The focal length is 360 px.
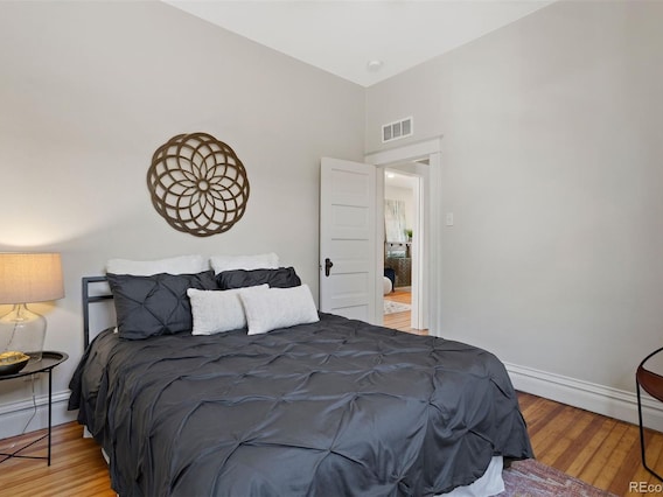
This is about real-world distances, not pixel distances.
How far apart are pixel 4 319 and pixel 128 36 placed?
2.06 metres

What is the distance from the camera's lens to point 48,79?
91.6 inches

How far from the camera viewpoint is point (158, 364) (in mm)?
1620

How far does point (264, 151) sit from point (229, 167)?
42cm

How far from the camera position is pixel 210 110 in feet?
10.0

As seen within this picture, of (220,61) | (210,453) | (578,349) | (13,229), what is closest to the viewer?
(210,453)

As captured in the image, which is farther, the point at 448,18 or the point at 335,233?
the point at 335,233

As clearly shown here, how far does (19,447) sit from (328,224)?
2.74 meters

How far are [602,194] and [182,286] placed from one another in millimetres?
2912

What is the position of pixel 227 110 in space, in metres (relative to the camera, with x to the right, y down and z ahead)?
(-0.91, -1.20, 3.16)

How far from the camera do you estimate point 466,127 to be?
3.29 metres

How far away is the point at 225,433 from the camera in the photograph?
3.40 feet

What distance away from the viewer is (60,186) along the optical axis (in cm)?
237

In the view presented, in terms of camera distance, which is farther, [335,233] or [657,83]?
[335,233]

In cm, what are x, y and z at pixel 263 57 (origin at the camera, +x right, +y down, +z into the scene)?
(-64, -178, 339)

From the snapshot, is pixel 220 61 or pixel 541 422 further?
pixel 220 61

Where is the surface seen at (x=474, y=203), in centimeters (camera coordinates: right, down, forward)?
(127, -40, 324)

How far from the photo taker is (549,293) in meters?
2.79

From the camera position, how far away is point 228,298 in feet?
7.55

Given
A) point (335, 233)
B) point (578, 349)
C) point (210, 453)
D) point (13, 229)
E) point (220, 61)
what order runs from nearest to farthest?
1. point (210, 453)
2. point (13, 229)
3. point (578, 349)
4. point (220, 61)
5. point (335, 233)

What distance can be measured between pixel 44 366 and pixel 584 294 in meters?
3.43

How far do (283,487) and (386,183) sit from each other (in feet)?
28.8

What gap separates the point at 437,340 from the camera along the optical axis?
2.02 metres
